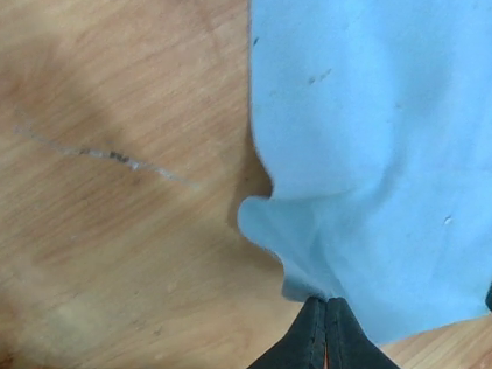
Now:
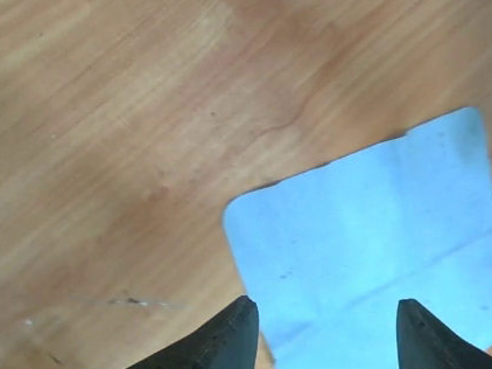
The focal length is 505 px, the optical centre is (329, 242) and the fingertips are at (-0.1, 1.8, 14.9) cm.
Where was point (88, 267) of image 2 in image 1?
[52, 83]
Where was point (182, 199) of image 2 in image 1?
[221, 10]
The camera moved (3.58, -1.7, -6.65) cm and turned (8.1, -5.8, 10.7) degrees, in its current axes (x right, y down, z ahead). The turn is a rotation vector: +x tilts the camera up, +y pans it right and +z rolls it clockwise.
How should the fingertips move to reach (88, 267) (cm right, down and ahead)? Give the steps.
Same point in image 1: (52, 83)
Lens distortion: small
With the camera's turn undone = (52, 83) rotated by (-8.1, 5.8, -10.7) degrees = (105, 209)
Parallax in y = 209 - 267 = -58 px
Pixels from centre = 209 - 242 = -33 px
Depth = (focal length * move down - pixels from centre * move ahead) / parallax = (505 * (-1.7) - (-33) * (-6.65)) / (-58) = (-858.5 - 219.45) / (-58) = -1077.95 / (-58) = 18.6 cm
Right of the camera = (x - centre x) * depth / focal length = (88 - 329) * 18.6 / 505 = -8.9 cm
Down from the camera = (y - centre y) * depth / focal length = (267 - 242) * 18.6 / 505 = 0.9 cm
Offset = (right, down, depth) - fingertips = (-8.9, 0.9, 18.6) - (-0.1, 1.8, 14.9) = (-8.8, -0.9, 3.7) cm
Between the fingers? no
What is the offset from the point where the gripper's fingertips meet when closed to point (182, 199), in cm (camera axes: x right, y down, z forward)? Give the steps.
Same point in image 1: (221, 10)
Lens distortion: small
With the camera's turn undone = (221, 10) rotated by (-8.1, 5.8, -10.7) degrees = (245, 112)
Parallax in y = 112 - 199 = -87 px
Pixels from centre = 112 - 242 = -130 px
Depth = (focal length * move down - pixels from centre * move ahead) / parallax = (505 * (-1.7) - (-130) * (-6.65)) / (-87) = (-858.5 - 864.5) / (-87) = -1723 / (-87) = 19.8 cm
Right of the camera = (x - centre x) * depth / focal length = (182 - 329) * 19.8 / 505 = -5.8 cm
Down from the camera = (y - centre y) * depth / focal length = (199 - 242) * 19.8 / 505 = -1.7 cm
Offset = (right, down, depth) - fingertips = (-5.8, -1.7, 19.8) - (-0.1, 1.8, 14.9) = (-5.7, -3.5, 4.9) cm
Between the fingers? no
